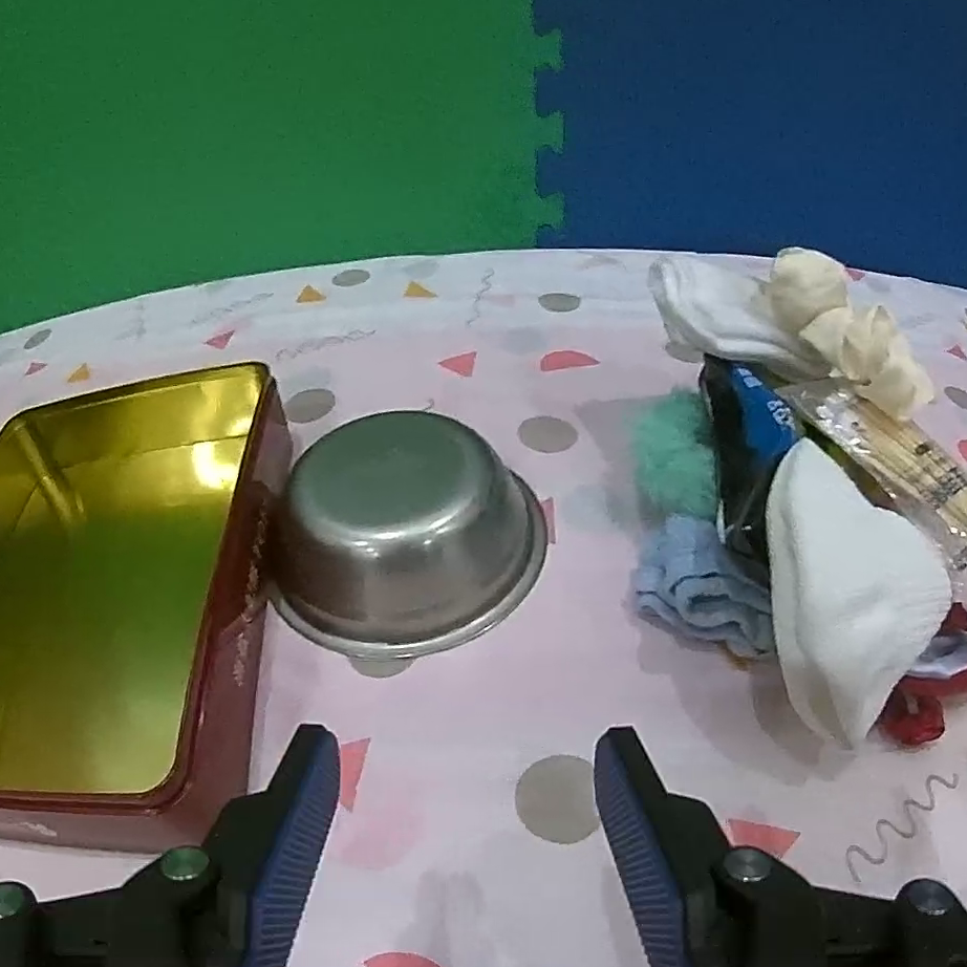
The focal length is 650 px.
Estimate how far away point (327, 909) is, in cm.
18.5
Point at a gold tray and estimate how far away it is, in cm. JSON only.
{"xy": [52, 663], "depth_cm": 25.4}
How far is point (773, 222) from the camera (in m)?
0.478
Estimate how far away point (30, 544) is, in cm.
30.4
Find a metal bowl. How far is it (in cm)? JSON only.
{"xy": [408, 539], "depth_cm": 24.4}
